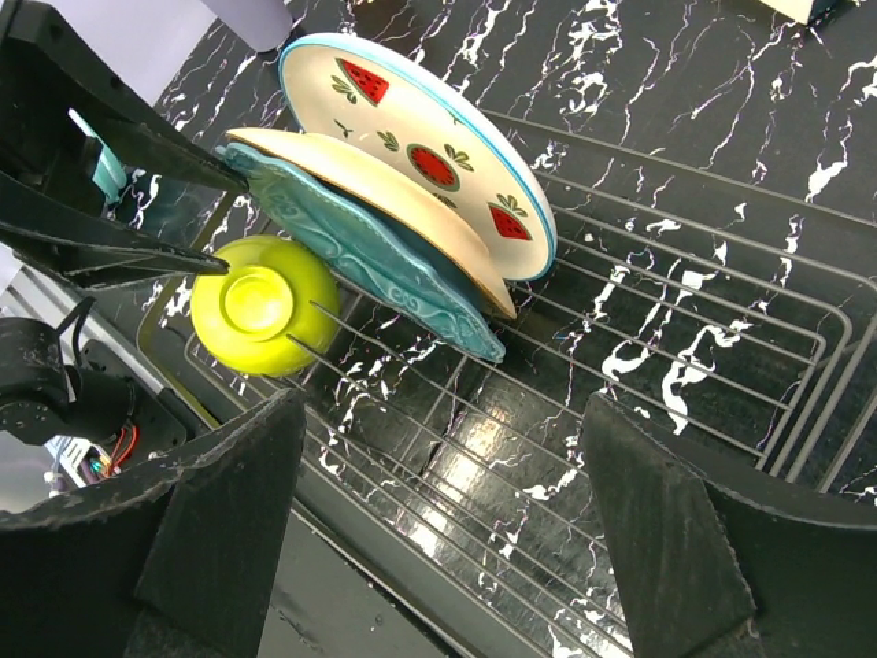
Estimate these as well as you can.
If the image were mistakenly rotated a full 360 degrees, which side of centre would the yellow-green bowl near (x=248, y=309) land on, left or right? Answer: left
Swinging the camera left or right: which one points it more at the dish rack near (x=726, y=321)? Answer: right
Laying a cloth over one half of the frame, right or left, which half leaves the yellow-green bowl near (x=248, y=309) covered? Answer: left
